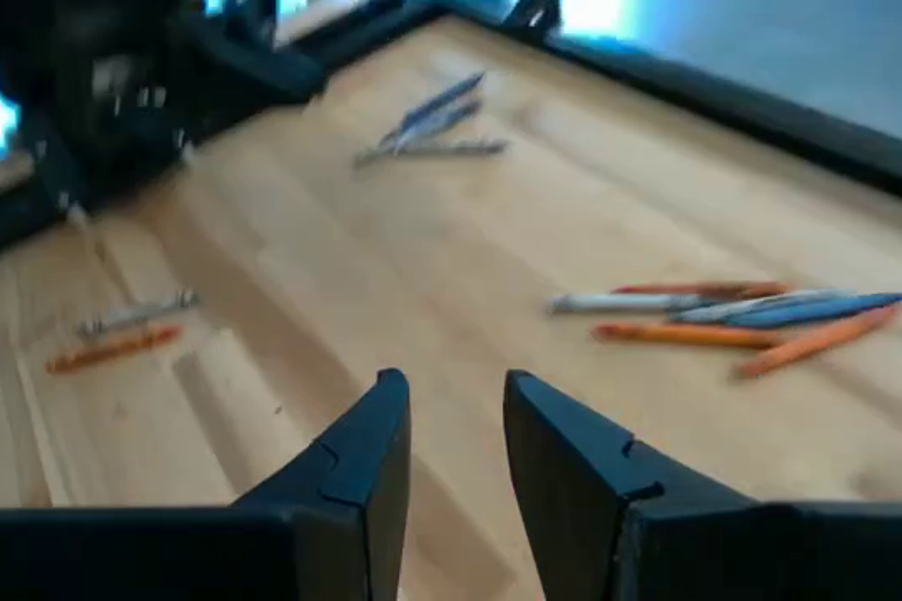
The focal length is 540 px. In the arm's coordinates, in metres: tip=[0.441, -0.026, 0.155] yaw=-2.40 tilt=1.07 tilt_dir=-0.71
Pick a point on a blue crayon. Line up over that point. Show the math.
Blue crayon: pixel (839, 308)
Where the gripper would land: (516, 586)
Error right in the image ~ 0.183 m
Error up in the image ~ 0.123 m
Image right, in the arm's axes = (cos(yaw), sin(yaw)) = (cos(-2.40), sin(-2.40)) = (-0.737, -0.675)
Image up, in the arm's axes = (-sin(yaw), cos(yaw)) = (0.675, -0.737)
Move = error right * image right + error up * image up = 0.183 * (-0.737, -0.675) + 0.123 * (0.675, -0.737) = (-0.052, -0.214) m
Target = tip + move = (0.441, -0.026) + (-0.052, -0.214) = (0.389, -0.240) m
Length of the move = sqrt((-0.052)**2 + (-0.214)**2) = 0.220 m
Lined up to begin with (within 0.02 m)? 0.220 >= 0.02, so no
